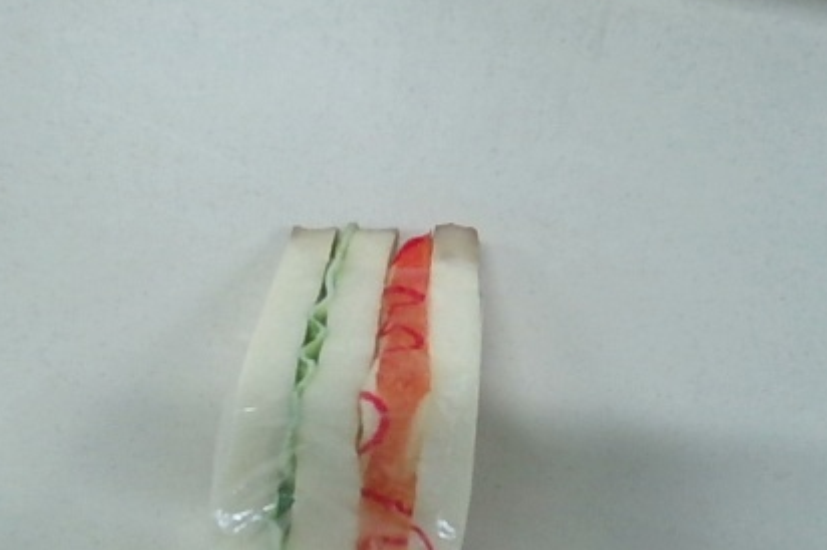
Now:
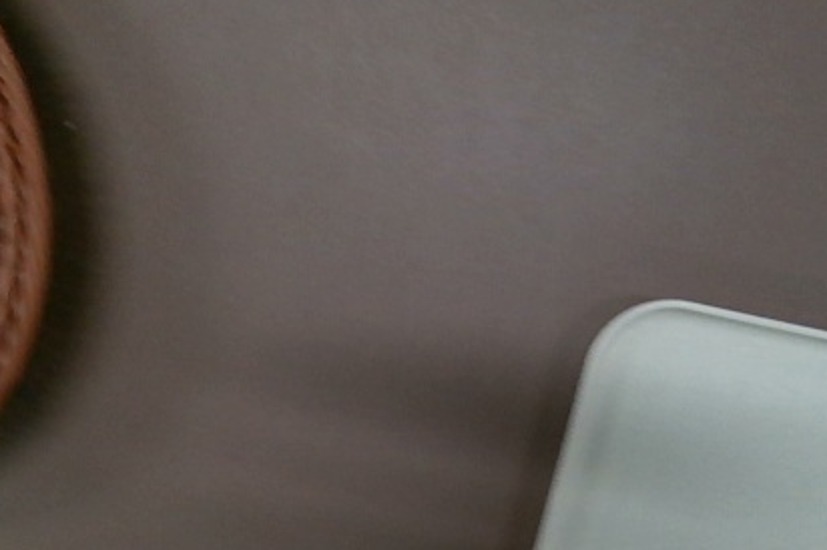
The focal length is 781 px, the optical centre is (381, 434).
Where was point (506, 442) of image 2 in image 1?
out of view
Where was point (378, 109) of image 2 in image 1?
out of view
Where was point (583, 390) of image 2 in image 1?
out of view
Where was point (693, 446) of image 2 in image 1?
out of view
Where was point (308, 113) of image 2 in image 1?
out of view
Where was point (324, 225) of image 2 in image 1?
out of view
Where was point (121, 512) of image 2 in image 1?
out of view
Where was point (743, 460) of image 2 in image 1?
out of view
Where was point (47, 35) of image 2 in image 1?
out of view
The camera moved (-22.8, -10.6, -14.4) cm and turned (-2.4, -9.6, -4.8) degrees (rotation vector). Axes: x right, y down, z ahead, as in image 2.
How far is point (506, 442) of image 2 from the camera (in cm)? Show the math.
In image 1: out of view, so can't triangulate
Estimated depth: about 36.7 cm
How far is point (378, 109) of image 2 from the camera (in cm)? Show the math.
In image 1: out of view, so can't triangulate
Estimated depth: about 34.0 cm
